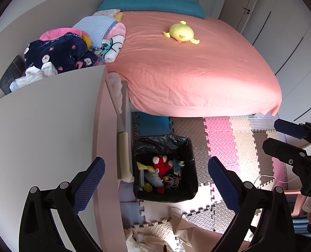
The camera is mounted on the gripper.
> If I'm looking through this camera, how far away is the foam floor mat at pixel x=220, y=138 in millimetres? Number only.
998
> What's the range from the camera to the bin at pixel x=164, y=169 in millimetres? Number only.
778
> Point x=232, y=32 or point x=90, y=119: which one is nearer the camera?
point x=90, y=119
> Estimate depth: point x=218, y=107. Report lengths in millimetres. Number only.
905
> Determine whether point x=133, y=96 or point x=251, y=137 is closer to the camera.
point x=133, y=96
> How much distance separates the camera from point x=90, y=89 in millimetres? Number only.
193
